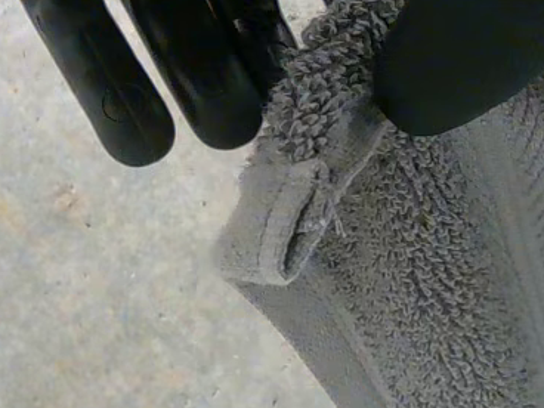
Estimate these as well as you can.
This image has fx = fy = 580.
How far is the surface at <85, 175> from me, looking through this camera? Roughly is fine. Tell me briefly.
Somewhere near 623 mm.
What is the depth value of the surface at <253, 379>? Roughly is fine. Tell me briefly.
About 647 mm from the camera.
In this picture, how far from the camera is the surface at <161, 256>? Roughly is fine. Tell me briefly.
Close to 634 mm.
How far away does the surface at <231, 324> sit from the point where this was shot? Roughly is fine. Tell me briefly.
That's 645 mm.
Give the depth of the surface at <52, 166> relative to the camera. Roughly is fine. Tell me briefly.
About 617 mm from the camera.
